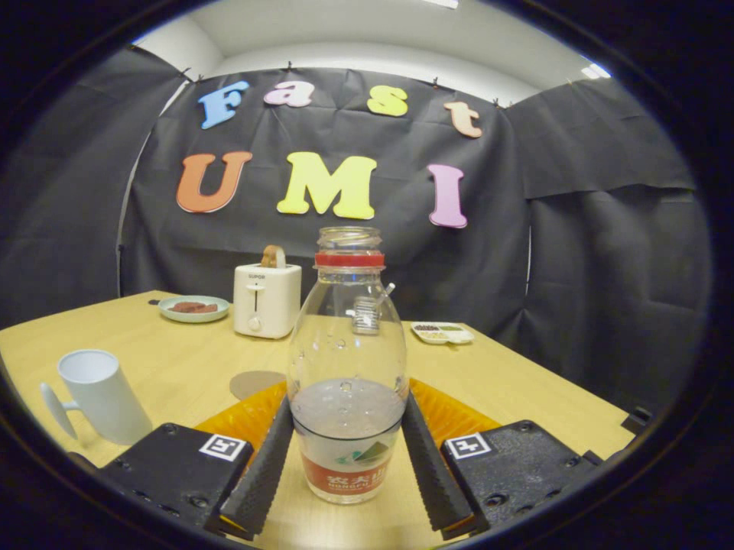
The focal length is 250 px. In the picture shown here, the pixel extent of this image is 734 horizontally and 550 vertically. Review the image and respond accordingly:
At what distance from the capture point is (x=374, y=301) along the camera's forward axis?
10.3 centimetres

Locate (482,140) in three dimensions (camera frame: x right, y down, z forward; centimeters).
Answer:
(55.3, -72.5, 92.1)

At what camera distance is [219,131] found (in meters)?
0.793

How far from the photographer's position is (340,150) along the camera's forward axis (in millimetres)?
861

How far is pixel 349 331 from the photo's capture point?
0.097m

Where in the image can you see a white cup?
(98,396)

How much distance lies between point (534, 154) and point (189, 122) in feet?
5.503

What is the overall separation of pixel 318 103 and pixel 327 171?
44.8 centimetres

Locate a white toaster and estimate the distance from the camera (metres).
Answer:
(266, 299), 0.466 metres

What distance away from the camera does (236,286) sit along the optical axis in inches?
18.30

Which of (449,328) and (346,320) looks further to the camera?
(449,328)

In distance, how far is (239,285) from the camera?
461 millimetres

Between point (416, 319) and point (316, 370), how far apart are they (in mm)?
823

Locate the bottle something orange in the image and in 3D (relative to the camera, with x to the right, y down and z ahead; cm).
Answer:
(348, 418), at (-0.7, 7.1, 9.1)

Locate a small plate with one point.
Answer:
[195,308]

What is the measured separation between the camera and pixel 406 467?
16.4 centimetres

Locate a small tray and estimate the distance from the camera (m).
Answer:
[442, 333], 0.597 m

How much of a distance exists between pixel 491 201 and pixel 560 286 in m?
0.494

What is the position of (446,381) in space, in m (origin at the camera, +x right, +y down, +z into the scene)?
(0.133, 0.195, 0.358)

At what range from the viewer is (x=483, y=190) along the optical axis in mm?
928

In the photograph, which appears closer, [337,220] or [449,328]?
[449,328]

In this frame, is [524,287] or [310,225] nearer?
[310,225]

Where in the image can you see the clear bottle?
(349,367)
